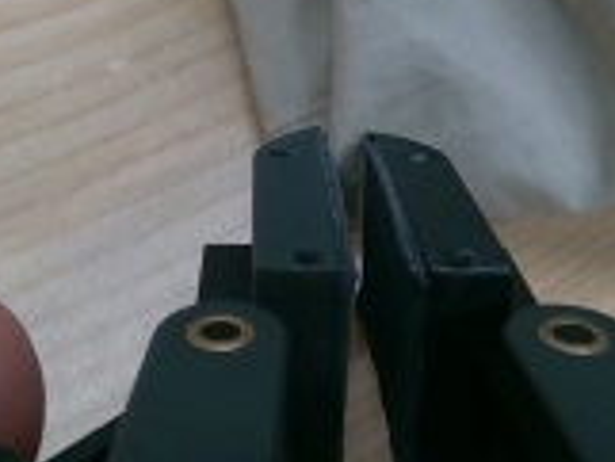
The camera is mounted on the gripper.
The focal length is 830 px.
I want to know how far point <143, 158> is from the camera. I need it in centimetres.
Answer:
11.7 centimetres, roughly.
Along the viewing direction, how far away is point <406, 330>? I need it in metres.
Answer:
Roughly 0.079 metres from the viewpoint.
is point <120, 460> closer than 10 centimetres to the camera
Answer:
yes
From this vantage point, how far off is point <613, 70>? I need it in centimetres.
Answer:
That's 10.3 centimetres.
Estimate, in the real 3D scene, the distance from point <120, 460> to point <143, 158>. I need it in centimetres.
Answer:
~6.6 centimetres
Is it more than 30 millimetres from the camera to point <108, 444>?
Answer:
yes
